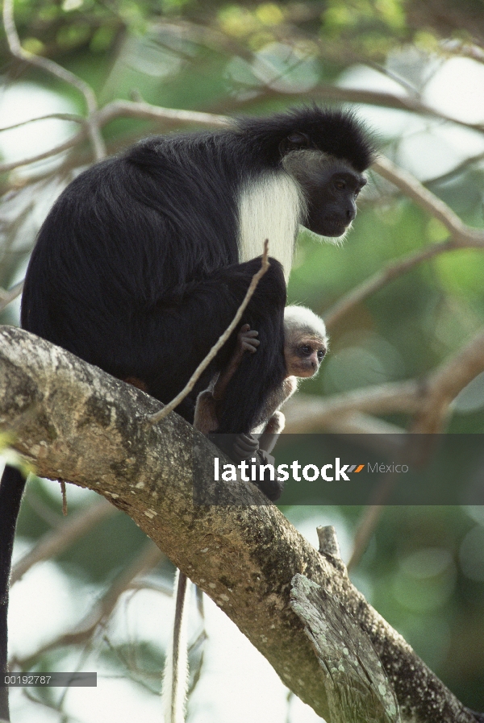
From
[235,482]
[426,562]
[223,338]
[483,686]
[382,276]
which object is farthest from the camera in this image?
[426,562]

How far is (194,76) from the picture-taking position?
65.8 feet

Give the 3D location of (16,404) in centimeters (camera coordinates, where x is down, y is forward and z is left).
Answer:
(12, 448, 61)

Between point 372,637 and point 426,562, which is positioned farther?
point 426,562

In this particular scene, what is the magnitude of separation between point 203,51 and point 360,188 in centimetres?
908

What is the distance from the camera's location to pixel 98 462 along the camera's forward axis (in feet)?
16.4

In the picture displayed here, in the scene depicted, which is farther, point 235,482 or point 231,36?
point 231,36

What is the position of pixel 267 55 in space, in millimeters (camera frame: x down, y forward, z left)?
(-2970, 15969, -246)

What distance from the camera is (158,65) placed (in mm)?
18047

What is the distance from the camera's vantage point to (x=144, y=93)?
19875 mm

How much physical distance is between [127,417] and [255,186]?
245 centimetres

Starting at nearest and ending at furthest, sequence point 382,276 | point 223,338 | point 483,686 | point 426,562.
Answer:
point 223,338 → point 382,276 → point 483,686 → point 426,562

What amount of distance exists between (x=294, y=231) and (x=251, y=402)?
167 centimetres

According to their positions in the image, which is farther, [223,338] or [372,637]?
[372,637]

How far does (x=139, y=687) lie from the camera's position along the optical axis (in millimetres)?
9086

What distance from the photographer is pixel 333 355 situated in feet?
33.2

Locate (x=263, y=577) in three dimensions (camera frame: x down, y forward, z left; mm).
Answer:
(773, 5895, -76)

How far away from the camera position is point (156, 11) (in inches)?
566

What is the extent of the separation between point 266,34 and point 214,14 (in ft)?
2.48

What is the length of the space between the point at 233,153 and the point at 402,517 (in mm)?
15830

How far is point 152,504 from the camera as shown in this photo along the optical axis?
17.4ft

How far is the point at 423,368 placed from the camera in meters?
23.9

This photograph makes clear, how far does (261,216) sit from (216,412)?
98 cm
